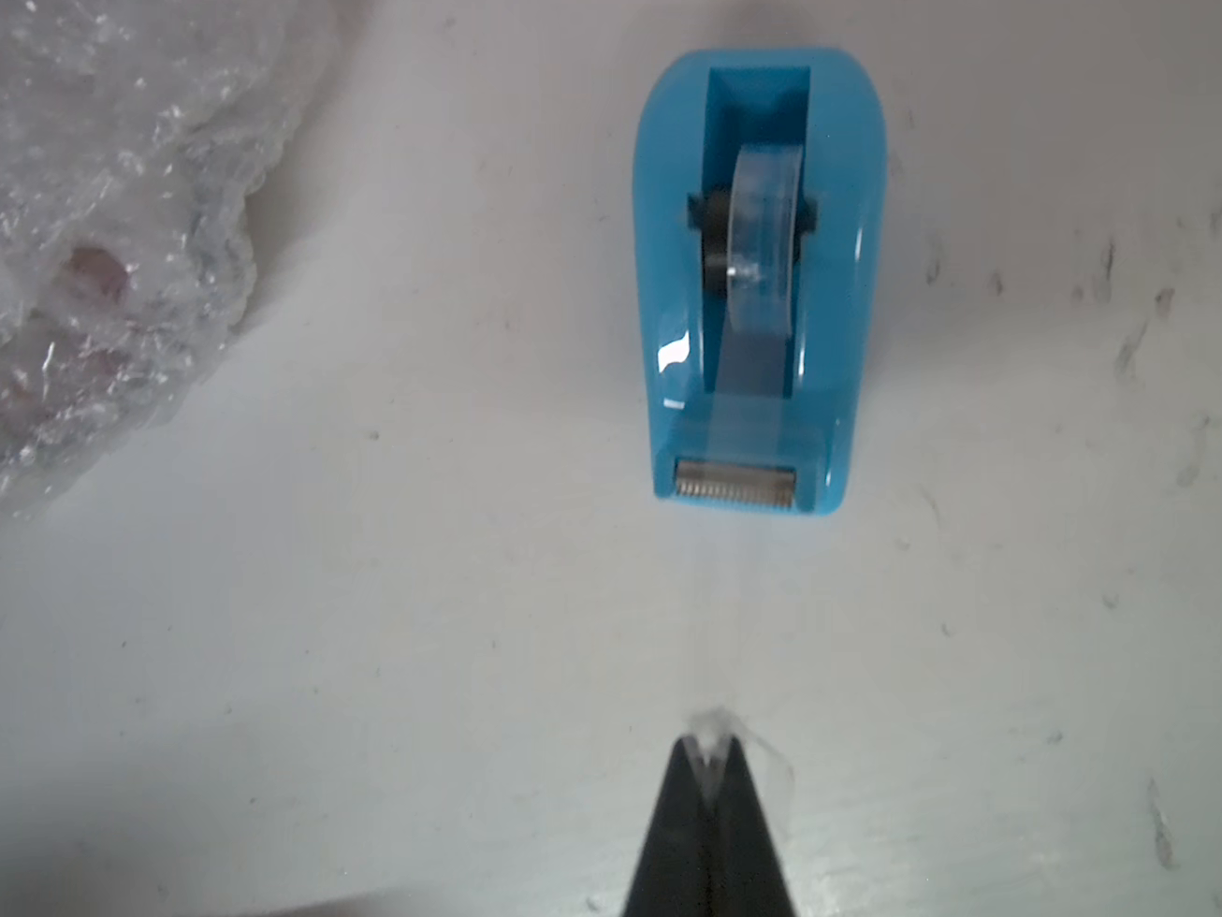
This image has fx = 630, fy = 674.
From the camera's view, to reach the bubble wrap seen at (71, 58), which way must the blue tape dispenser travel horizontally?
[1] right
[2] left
[2] left
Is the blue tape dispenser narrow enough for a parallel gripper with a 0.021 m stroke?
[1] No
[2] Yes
[1] No
